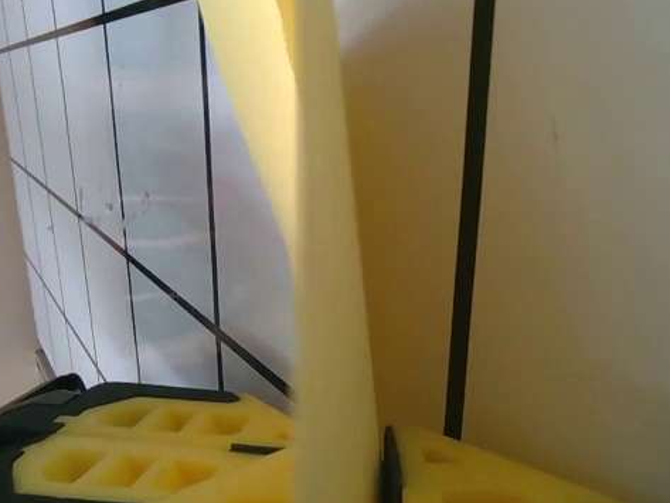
| depth order the spot at pixel (411,187) vs the spot at pixel (609,159) - farther | The spot at pixel (411,187). |
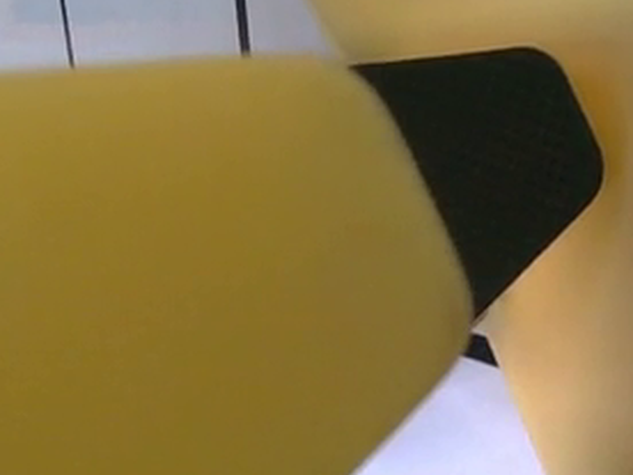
| depth order the spot at pixel (67,469) vs the yellow sheet at pixel (615,127) - farther | The yellow sheet at pixel (615,127). |
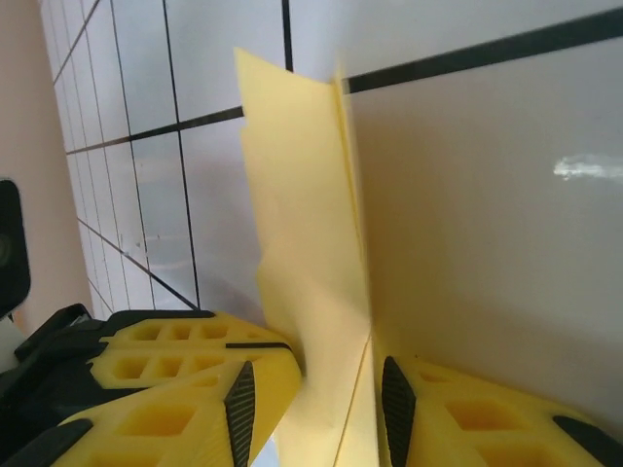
| depth order the paper at pixel (302,214) vs the spot at pixel (120,216) - farther | The spot at pixel (120,216). |
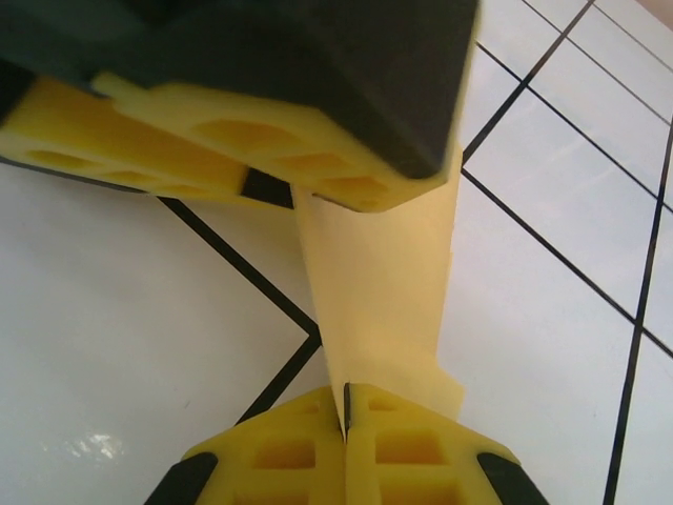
| depth order the spot at pixel (641,409) vs the table at pixel (126,337) - farther | The spot at pixel (641,409). |
